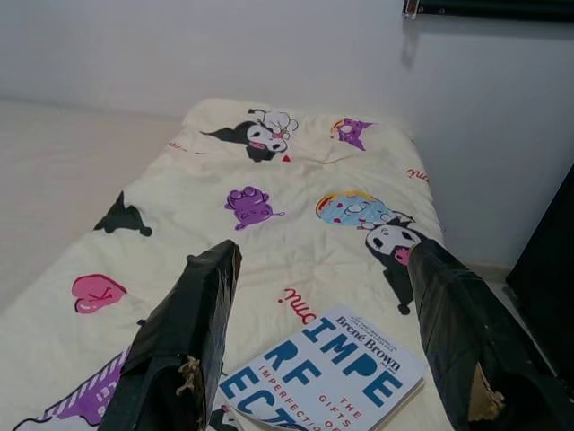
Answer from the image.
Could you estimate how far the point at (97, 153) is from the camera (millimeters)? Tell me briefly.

908 mm.

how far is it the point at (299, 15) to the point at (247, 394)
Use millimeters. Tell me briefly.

Looks like 849 mm.

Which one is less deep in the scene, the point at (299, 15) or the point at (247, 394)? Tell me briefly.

The point at (247, 394).

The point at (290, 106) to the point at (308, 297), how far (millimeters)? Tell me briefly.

Estimated: 645 mm.

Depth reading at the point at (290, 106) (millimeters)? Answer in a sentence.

Its depth is about 1013 mm.

